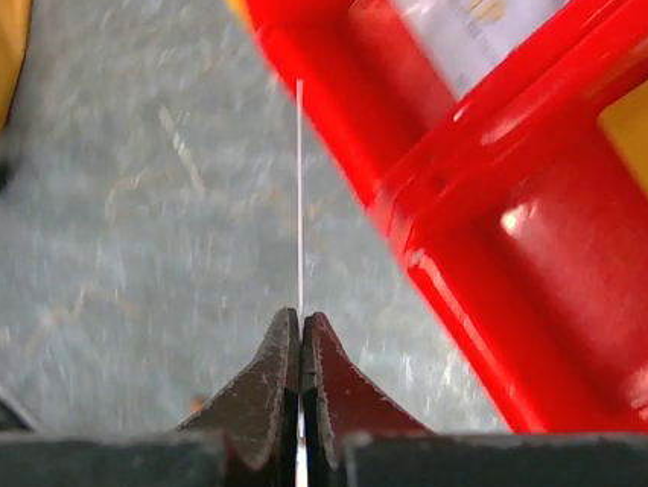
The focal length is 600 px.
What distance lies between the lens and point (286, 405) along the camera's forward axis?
8.9cm

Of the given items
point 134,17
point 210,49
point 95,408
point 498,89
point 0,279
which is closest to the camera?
point 498,89

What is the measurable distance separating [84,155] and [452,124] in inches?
13.80

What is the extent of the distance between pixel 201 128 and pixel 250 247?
8.2 centimetres

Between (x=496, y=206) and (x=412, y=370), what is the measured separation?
0.316 ft

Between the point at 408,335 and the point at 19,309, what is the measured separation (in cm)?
42.2

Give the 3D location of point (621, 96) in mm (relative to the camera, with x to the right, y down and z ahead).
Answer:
(100, -50, 204)

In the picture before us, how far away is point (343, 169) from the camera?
0.265 metres

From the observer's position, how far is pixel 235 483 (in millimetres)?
40

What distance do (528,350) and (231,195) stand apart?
201 millimetres

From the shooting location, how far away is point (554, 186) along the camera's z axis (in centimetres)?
24.6

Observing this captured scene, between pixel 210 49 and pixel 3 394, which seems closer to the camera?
pixel 210 49

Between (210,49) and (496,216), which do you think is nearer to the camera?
(496,216)

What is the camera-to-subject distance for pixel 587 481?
0.032m

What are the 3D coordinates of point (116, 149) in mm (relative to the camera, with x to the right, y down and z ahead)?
(-151, -68, 430)

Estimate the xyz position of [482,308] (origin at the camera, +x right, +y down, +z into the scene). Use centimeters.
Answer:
(6.2, 2.5, 23.5)

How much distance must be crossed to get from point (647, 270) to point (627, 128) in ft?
0.192

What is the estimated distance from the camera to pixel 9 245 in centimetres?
55.1

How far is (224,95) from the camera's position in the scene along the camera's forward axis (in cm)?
35.7

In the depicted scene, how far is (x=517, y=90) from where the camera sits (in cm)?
17.4

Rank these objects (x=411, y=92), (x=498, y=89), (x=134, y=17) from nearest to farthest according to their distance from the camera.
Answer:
(x=498, y=89) → (x=411, y=92) → (x=134, y=17)

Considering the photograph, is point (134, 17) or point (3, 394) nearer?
point (134, 17)

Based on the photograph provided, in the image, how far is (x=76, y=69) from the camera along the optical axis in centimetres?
44.8
